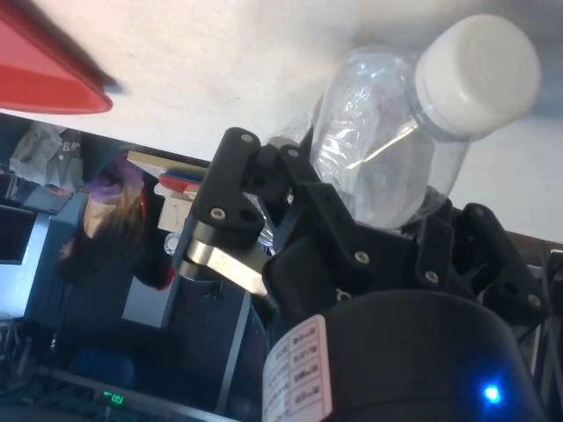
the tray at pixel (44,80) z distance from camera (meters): 0.41
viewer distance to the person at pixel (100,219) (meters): 2.66
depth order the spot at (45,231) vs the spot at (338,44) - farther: spot at (45,231)
